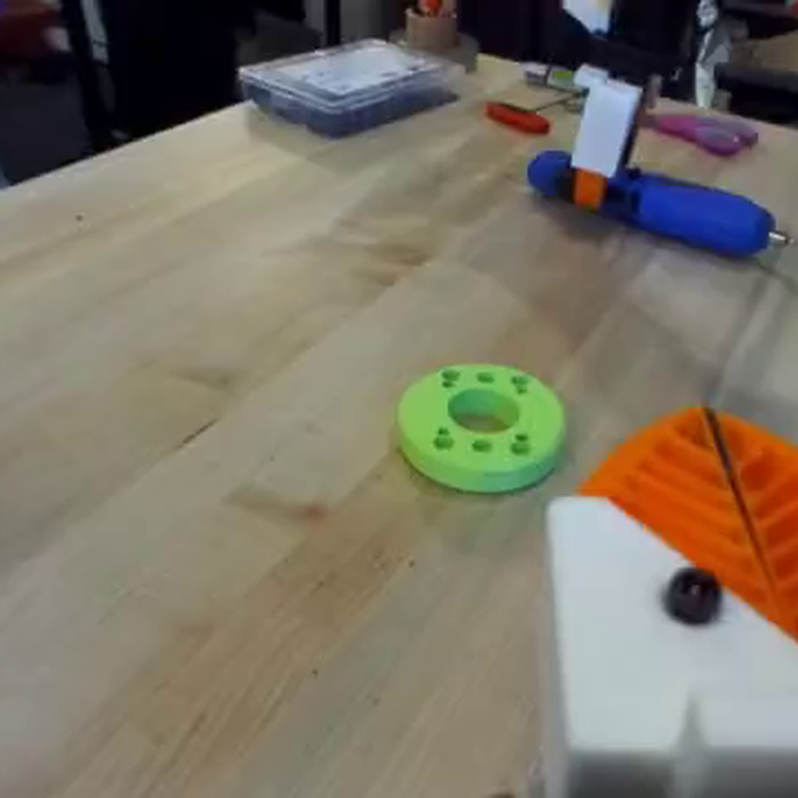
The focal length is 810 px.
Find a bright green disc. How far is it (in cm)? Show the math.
Location: (482, 413)
Edge pixels: (400, 427), (564, 427)
Size in pixels = 564 - 400 = 164 px
Real size ~ 8.4 cm
Distance from the camera = focal length * real size / size in pixels = 810 * 8.4 / 164 = 41.5 cm
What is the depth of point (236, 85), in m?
2.536
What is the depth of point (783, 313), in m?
0.581
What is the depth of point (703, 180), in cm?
76.4
